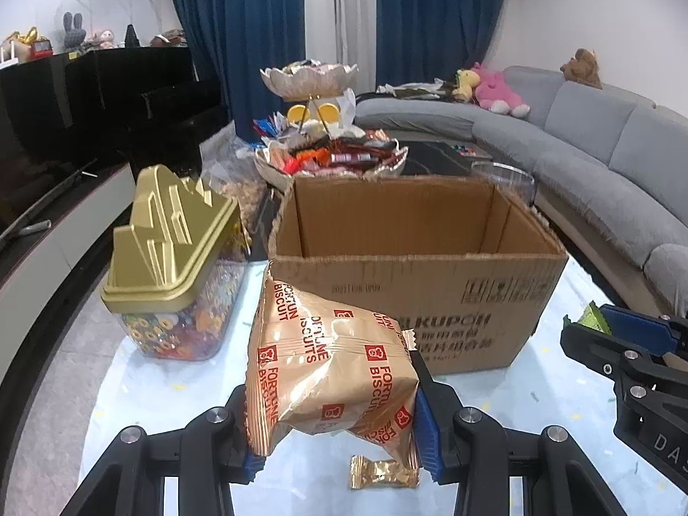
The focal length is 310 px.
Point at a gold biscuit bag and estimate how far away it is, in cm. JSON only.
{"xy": [327, 370], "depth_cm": 8.6}
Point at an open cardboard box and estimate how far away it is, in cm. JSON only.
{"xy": [416, 285], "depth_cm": 20.7}
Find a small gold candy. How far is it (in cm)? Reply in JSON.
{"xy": [384, 472], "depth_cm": 21.4}
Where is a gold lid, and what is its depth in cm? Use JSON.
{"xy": [173, 260], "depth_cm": 25.9}
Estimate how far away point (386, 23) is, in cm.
184.8
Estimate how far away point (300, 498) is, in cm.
20.2
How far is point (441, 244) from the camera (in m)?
0.356
